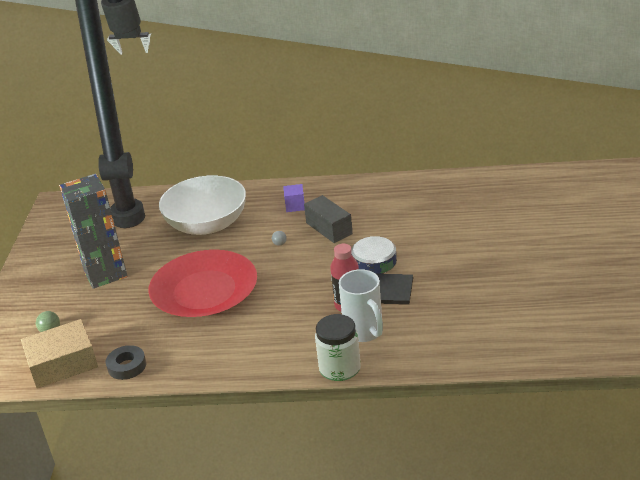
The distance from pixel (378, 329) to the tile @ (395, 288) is 0.17 m.
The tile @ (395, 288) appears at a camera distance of 1.83 m.
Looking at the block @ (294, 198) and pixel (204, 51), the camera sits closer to the block @ (294, 198).
